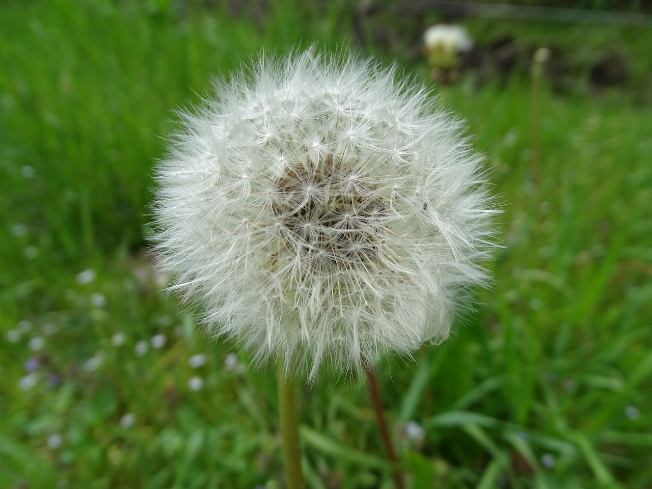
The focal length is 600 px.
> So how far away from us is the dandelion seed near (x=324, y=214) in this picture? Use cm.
8.4 centimeters.
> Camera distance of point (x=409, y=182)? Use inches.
3.3 inches.
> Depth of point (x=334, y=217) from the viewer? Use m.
0.084 meters.
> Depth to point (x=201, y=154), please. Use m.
0.090 meters.
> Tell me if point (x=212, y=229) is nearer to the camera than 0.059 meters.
Nope.
